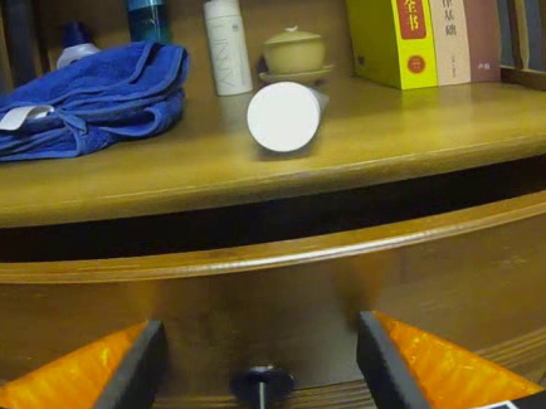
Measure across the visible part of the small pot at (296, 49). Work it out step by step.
Real size ≈ 7.0 cm
Edges: (263, 53), (324, 47)
Size in pixels = √((324 - 263)² + (53 - 47)²) = 61 px
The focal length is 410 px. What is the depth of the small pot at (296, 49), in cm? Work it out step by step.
Depth = focal length · real size / size in pixels = 410 · 7.0 / 61 = 47.0 cm
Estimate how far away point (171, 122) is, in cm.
35.6
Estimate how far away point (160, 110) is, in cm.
31.6
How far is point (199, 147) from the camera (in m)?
0.268
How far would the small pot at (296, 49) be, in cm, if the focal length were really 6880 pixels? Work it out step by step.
Depth = focal length · real size / size in pixels = 6880 · 7.0 / 61 = 789.5 cm
